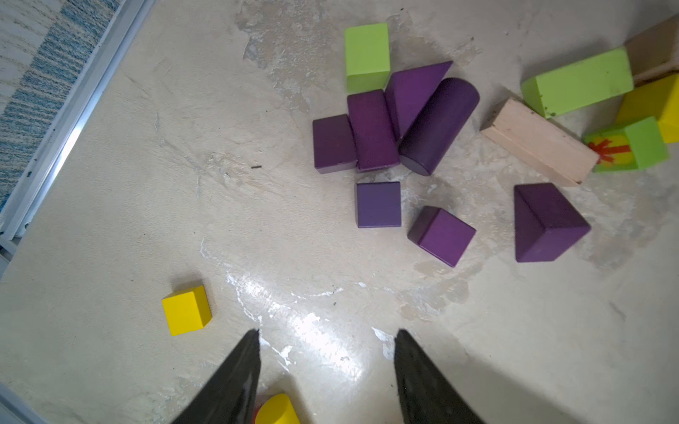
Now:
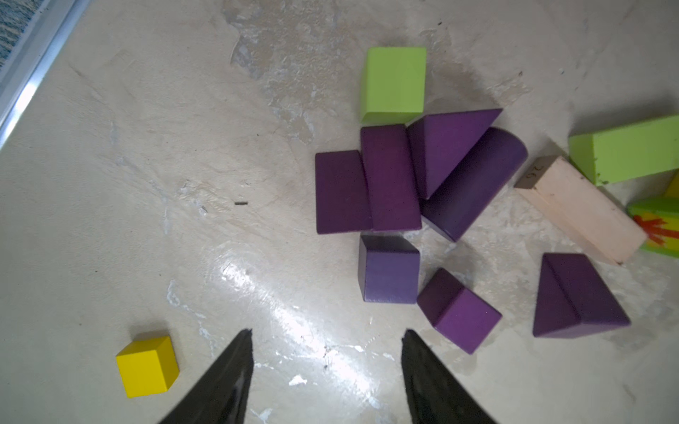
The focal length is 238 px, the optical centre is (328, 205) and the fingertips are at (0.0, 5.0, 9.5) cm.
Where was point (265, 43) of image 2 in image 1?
[268, 41]
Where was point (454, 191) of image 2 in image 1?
[422, 129]
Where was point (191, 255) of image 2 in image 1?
[218, 213]
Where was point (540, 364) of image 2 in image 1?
[527, 287]
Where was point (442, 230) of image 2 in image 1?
[418, 163]
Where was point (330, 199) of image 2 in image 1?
[324, 146]
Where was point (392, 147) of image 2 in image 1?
[372, 106]
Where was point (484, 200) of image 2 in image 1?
[450, 136]
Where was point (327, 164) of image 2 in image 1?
[322, 127]
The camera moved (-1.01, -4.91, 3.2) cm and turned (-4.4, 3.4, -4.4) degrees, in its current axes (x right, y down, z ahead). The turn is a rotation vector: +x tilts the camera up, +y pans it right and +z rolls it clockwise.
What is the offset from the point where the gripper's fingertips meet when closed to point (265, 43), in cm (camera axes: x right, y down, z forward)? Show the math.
Same point in image 1: (268, 41)
Lens distortion: small, but non-square pixels can throw off triangulation
Depth by eye ~ 14.9 cm
Right of the camera ~ -3.9 cm
Down from the camera ~ -9.5 cm
From the fingertips = (right, down, depth) - fingertips = (-3.9, -9.5, 14.9) - (0.0, 5.0, 9.5) = (-3.9, -14.5, 5.4) cm
Would closing now pinch that exact spot? no
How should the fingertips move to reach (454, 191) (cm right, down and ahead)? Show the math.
Same point in image 1: (422, 129)
Lens distortion: small
With the camera's turn undone = (422, 129) rotated by (4.4, -3.4, 4.4) degrees = (415, 117)
Shift in y = 117 - 191 = -74 px
Pixels from centre = 117 - 205 = -88 px
Depth = (focal length * move down - pixels from centre * move ahead) / shift = (238 * (-4.91) - (-88) * 3.2) / (-74) = (-1168.58 - (-281.6)) / (-74) = -886.98 / (-74) = 12.0 cm
Right of the camera = (x - centre x) * depth / focal length = (454 - 328) * 12.0 / 238 = 6.4 cm
Down from the camera = (y - centre y) * depth / focal length = (191 - 205) * 12.0 / 238 = -0.7 cm
From the fingertips = (right, down, depth) - fingertips = (6.4, -0.7, 12.0) - (0.0, 5.0, 9.5) = (6.4, -5.7, 2.5) cm
Would closing now pinch that exact spot? no
